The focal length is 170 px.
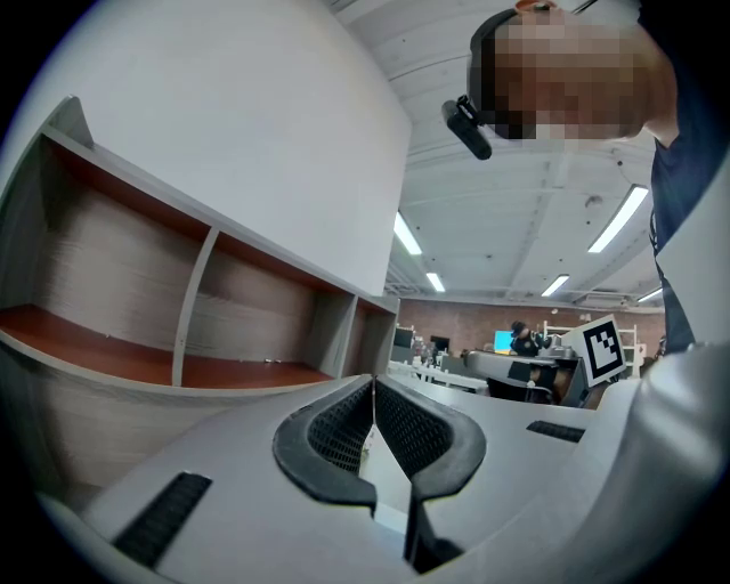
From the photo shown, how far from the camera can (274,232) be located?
35.4cm

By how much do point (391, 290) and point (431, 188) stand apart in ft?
11.97

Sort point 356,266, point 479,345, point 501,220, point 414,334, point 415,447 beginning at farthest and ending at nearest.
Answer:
point 479,345, point 414,334, point 501,220, point 356,266, point 415,447

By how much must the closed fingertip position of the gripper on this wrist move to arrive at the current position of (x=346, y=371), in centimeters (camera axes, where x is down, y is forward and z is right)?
(23.4, 48.1, -9.4)

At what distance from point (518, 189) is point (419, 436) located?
249.1 centimetres

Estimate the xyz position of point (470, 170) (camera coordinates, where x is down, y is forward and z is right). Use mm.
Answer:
(-1297, 1454, 1068)

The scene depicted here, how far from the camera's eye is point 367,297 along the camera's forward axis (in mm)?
460

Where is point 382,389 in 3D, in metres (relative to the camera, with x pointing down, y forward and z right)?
(0.059, 0.096, 0.008)

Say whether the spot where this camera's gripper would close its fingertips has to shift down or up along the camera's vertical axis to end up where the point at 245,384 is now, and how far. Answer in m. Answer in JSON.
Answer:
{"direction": "down", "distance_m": 0.093}

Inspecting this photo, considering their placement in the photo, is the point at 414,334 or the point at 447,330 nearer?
the point at 414,334

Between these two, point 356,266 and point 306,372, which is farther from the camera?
point 356,266

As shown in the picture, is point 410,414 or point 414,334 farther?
point 414,334

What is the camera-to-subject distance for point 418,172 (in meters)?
1.69

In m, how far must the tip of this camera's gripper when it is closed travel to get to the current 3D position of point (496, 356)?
0.15

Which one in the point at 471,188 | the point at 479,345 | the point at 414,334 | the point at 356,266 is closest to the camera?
the point at 356,266

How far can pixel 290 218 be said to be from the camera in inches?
15.14

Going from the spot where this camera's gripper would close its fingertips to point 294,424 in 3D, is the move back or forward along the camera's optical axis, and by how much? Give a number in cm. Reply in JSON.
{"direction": "back", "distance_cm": 5.6}

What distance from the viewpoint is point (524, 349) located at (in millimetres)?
1949

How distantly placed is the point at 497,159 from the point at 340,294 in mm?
2023

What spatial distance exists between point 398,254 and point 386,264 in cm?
307.8

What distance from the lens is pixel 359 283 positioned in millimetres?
642

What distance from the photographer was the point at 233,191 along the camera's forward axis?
263 mm

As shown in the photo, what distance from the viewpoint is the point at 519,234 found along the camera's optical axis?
82.29 inches

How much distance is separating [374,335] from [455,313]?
5046 millimetres

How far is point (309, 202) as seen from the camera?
1.400ft

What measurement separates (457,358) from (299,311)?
8.073 feet

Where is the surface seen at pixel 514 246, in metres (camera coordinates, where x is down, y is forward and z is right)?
(-0.780, 2.397, 2.488)
